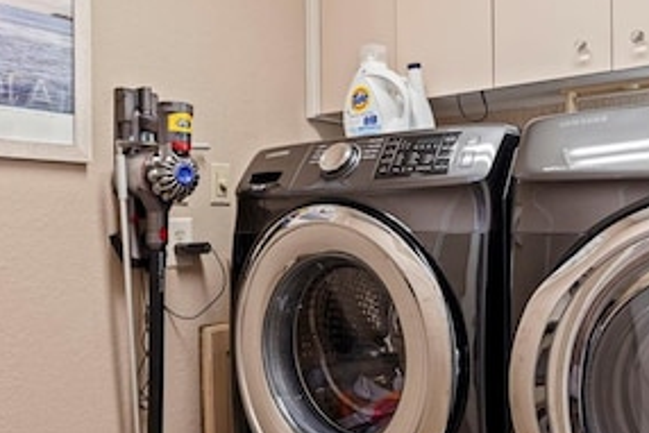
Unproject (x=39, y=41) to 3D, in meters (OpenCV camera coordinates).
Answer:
(-0.62, -0.39, 1.49)

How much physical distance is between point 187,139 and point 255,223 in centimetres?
30

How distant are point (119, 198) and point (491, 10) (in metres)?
1.09

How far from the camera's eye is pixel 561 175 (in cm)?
100

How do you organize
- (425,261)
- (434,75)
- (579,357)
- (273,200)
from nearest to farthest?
(579,357), (425,261), (273,200), (434,75)

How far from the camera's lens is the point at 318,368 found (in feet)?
4.72

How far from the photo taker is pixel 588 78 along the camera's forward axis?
63.0 inches

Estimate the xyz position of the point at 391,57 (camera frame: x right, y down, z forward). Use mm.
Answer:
(212, -484, 1954)

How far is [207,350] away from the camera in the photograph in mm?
1776

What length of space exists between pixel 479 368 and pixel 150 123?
3.20 feet

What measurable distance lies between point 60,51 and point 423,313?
1028mm

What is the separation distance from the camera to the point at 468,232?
111 centimetres

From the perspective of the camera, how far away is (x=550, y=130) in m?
1.05

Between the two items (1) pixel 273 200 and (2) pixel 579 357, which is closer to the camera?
(2) pixel 579 357

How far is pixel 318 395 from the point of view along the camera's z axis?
4.70ft

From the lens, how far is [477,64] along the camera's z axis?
177cm

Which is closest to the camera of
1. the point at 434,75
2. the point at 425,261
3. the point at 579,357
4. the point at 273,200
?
the point at 579,357

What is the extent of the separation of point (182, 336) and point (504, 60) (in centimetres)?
115

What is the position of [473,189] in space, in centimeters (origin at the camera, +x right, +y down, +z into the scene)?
(27, -5, 113)

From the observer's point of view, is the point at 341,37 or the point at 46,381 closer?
the point at 46,381

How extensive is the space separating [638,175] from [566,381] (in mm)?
328

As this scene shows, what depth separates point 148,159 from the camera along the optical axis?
155 cm

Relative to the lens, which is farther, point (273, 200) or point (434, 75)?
point (434, 75)
